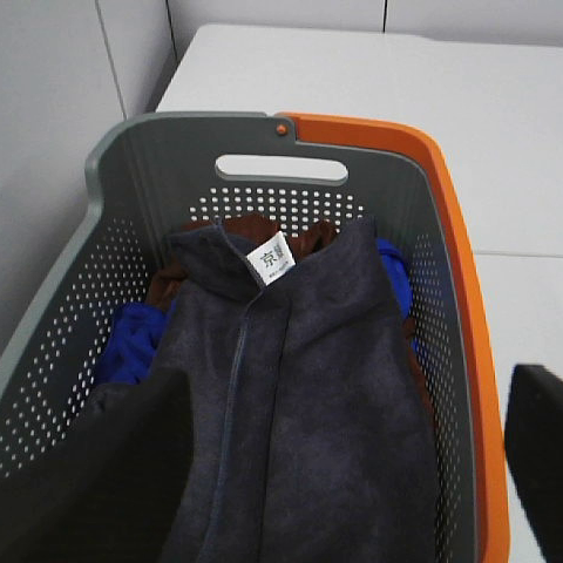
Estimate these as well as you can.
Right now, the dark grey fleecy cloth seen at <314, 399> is 31.3 cm from the gripper tips.
